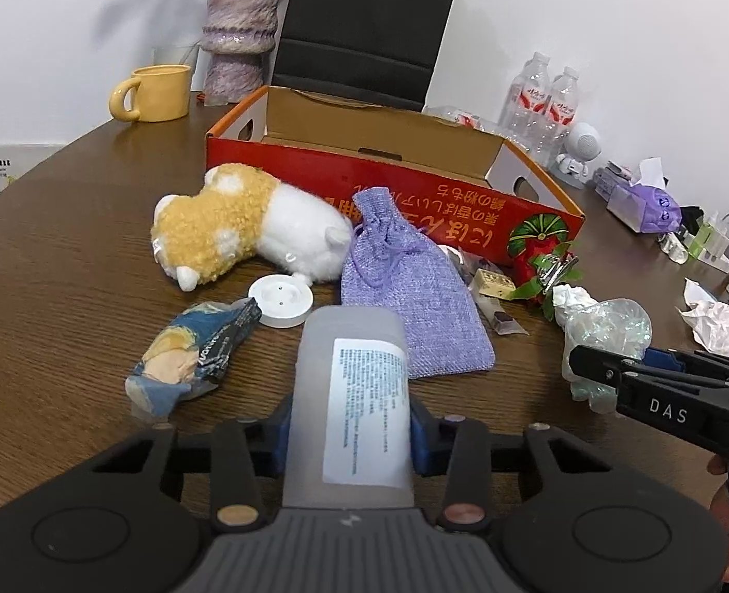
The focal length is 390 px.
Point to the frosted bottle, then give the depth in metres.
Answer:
(355, 374), 0.125 metres

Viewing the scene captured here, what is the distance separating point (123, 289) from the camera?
0.219 meters

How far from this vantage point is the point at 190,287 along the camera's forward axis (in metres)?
0.207

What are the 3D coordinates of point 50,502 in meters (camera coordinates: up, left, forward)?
(-0.038, 0.058, 0.046)

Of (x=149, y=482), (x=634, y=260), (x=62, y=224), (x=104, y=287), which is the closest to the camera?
(x=149, y=482)

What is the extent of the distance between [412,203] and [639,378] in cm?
21.2

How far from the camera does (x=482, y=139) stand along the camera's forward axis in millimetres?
477

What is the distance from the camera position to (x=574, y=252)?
42.3cm

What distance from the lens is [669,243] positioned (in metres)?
0.561

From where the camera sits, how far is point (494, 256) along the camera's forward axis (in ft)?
1.099

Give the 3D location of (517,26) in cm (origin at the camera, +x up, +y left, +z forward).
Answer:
(51.6, -29.4, 56.3)

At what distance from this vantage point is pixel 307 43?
521mm

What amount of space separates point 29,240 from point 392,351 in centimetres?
31.2

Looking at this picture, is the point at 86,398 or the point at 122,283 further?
the point at 122,283

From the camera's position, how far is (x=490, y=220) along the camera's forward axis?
0.309 m

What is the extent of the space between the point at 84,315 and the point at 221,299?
9.2 centimetres

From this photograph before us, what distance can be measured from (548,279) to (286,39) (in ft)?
1.752

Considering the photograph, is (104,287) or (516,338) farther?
(516,338)
